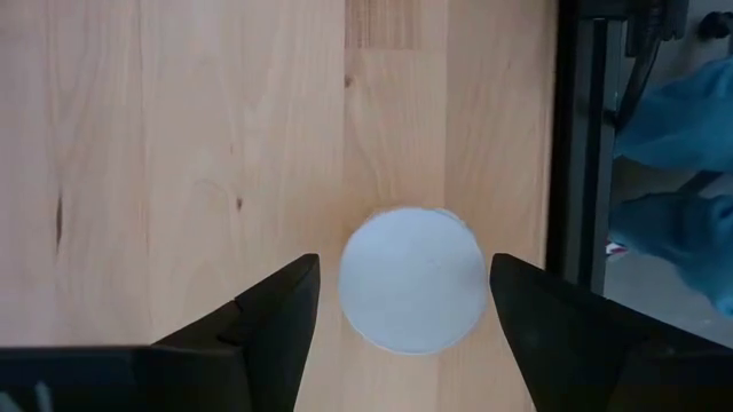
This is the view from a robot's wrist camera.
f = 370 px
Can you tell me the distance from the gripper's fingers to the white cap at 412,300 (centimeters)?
Something like 0.8 centimeters.
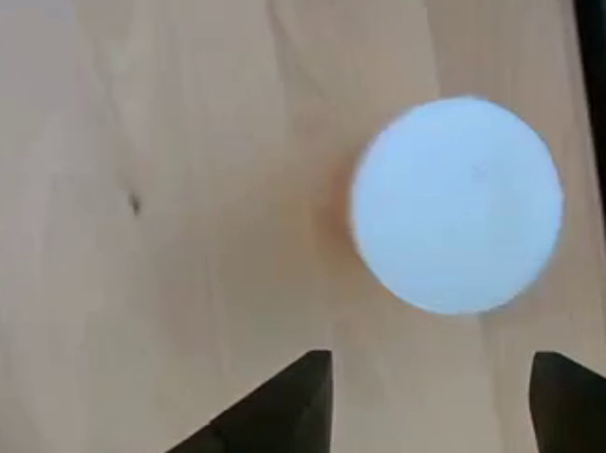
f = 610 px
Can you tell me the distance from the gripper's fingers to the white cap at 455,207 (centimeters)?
Something like 3.5 centimeters.
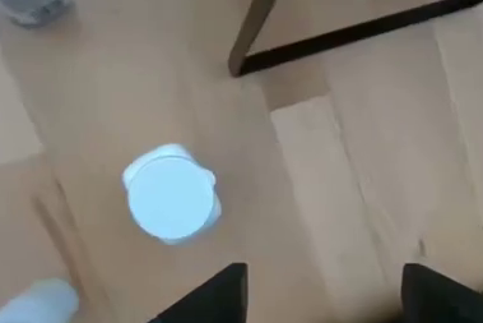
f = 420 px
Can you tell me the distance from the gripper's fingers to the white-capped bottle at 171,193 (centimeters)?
Something like 11.0 centimeters.
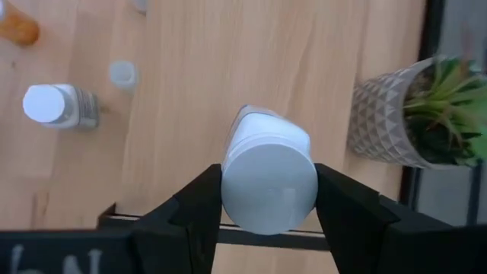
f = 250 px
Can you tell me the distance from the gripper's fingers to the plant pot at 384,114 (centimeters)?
Something like 24.3 centimeters.
